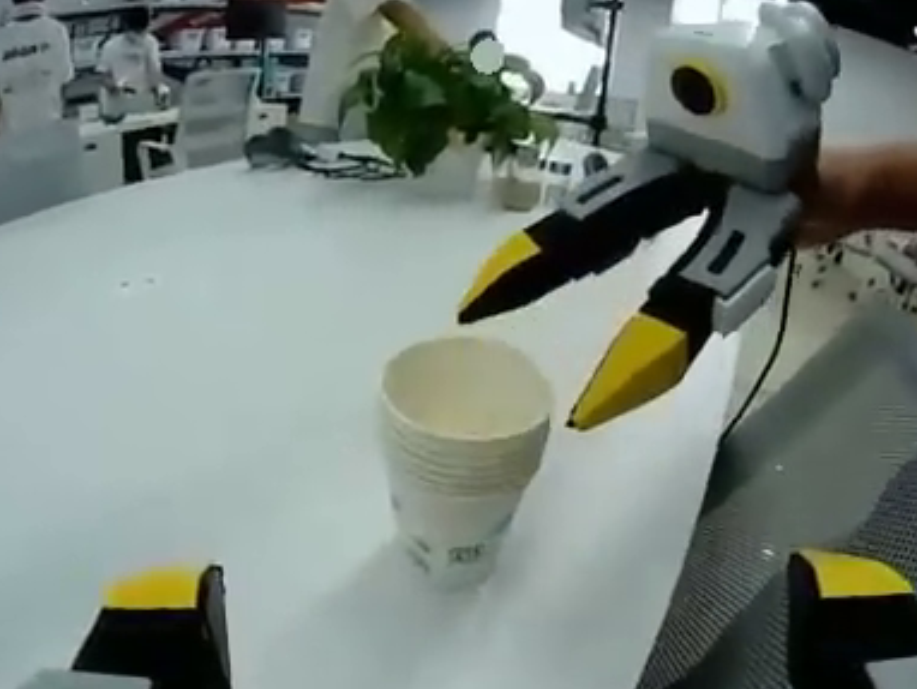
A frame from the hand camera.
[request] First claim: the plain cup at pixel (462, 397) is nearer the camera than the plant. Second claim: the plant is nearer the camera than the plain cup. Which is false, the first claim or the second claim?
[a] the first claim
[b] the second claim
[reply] [b]
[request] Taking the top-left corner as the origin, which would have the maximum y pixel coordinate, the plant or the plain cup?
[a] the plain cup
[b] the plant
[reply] [a]
